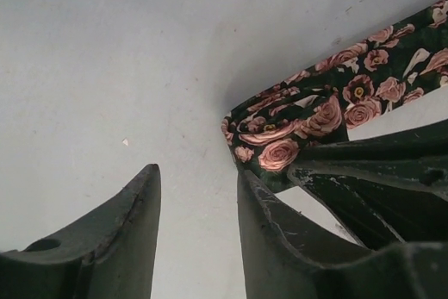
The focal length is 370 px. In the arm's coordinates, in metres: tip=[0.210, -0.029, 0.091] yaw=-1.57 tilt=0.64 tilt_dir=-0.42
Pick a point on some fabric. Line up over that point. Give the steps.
Fabric: at (426, 51)
Spot straight below the gripper: (156, 122)
Gap right in the image ≈ 0.187 m
Gap up in the image ≈ 0.038 m
Image right, in the arm's axes = (cos(yaw), sin(yaw)) = (cos(-1.57), sin(-1.57)) = (0.001, -1.000)
Image up, in the arm's axes = (-sin(yaw), cos(yaw)) = (1.000, 0.001)
Move = gap right × image right + gap up × image up = 0.187 × (0.001, -1.000) + 0.038 × (1.000, 0.001) = (0.038, -0.187) m
Target = tip + move = (0.210, -0.029) + (0.038, -0.187) = (0.248, -0.216) m
Distance to move = √(0.038² + (-0.187)²) = 0.191 m
Already lined up (within 0.02 m)? 0.191 ≥ 0.02, so no
